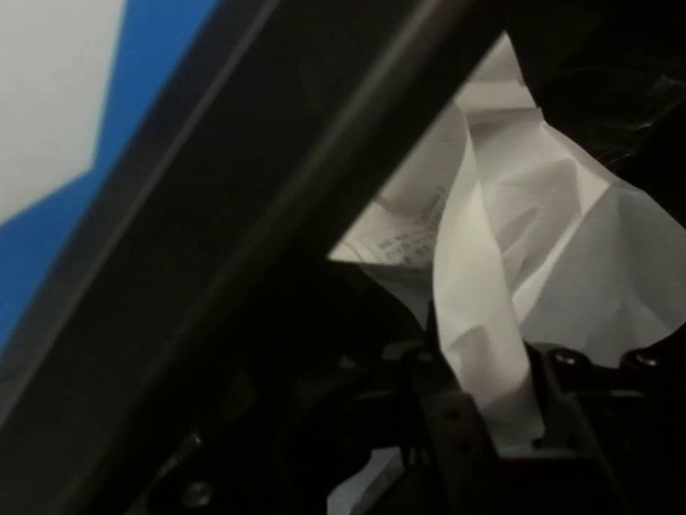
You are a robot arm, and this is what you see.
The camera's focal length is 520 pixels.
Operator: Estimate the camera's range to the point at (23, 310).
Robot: 0.083m.
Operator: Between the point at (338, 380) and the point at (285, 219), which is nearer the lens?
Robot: The point at (285, 219).
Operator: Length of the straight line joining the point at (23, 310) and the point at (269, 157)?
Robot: 0.049m.
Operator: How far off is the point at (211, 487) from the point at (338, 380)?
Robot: 0.036m.
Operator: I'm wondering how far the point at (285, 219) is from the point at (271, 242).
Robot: 0.004m.
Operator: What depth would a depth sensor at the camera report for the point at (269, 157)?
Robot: 0.065m.
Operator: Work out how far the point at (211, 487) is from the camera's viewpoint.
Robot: 0.084m.
